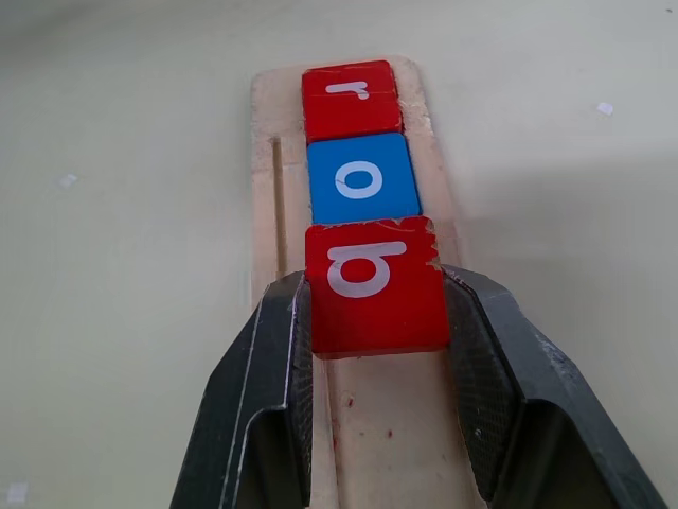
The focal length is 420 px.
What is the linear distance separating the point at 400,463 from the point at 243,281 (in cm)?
6.4

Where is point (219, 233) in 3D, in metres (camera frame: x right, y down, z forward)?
(-0.035, -0.006, 0.129)

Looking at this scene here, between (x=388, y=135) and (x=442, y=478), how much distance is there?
0.097 m

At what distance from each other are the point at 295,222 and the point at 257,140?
33 millimetres

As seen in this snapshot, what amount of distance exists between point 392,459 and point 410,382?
0.019 m

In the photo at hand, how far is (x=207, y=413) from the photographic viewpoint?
2.33 inches

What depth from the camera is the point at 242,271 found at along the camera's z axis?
123 mm

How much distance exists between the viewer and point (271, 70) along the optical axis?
0.149m

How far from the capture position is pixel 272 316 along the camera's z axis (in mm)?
75

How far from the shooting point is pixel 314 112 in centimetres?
13.7

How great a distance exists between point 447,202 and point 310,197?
1.64 inches

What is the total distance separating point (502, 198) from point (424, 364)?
0.059m

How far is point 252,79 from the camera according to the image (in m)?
0.150

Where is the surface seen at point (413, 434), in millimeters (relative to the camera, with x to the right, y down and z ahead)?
(19, 44, 101)

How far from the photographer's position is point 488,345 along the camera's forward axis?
0.067 metres

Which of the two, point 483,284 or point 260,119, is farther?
point 260,119

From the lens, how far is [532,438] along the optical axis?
60 mm

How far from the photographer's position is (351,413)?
4.10 inches

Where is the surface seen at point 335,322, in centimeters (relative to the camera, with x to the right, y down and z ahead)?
(0.0, 1.5, 9.4)

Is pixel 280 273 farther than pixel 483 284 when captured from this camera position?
Yes

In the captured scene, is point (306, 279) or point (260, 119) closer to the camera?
point (306, 279)
